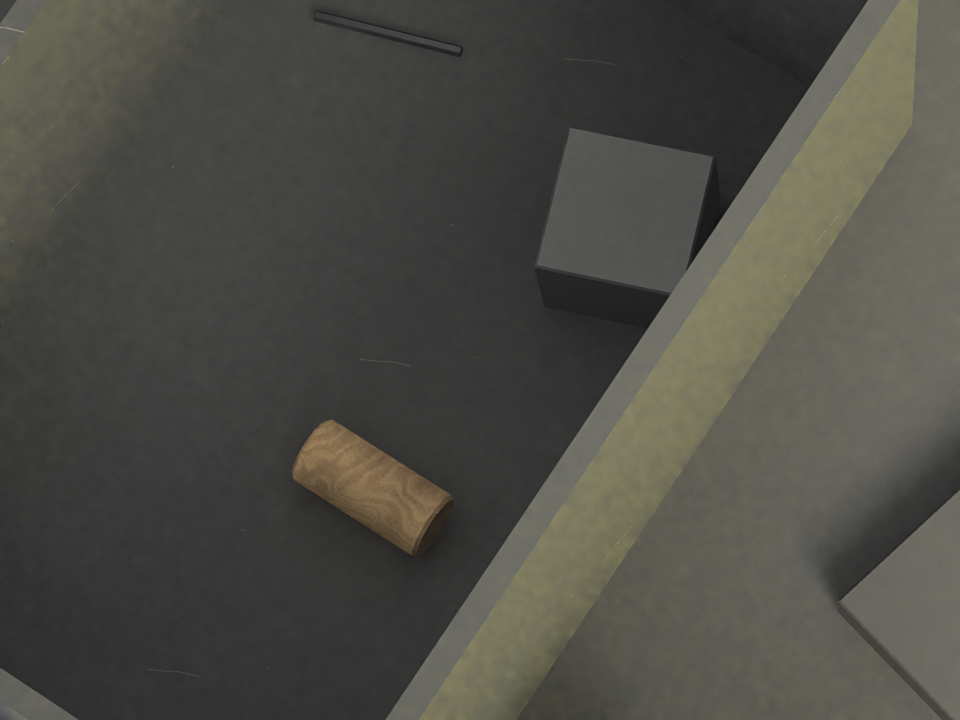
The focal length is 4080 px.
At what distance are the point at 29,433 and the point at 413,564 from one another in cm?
15.7

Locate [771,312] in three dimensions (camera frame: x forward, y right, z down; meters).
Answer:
(1.517, 0.108, -0.018)

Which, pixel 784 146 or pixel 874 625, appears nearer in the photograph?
pixel 784 146

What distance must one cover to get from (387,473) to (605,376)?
94mm

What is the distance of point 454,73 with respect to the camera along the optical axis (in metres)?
1.58

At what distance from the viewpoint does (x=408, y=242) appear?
1.56m

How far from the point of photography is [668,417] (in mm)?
1447

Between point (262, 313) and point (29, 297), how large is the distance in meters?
0.09

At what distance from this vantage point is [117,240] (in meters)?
1.57

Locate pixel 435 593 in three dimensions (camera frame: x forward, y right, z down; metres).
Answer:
(1.528, -0.017, 0.087)

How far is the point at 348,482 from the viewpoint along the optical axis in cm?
151.6

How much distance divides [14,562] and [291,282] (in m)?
0.15

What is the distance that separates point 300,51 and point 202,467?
169mm

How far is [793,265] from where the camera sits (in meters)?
1.50

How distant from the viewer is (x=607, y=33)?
1.58 m

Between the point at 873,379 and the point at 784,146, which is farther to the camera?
the point at 873,379

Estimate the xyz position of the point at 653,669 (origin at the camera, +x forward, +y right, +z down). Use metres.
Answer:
(1.517, 0.064, 0.115)

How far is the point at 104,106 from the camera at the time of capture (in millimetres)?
1535

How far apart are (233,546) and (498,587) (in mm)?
209

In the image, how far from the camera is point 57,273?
1.57m
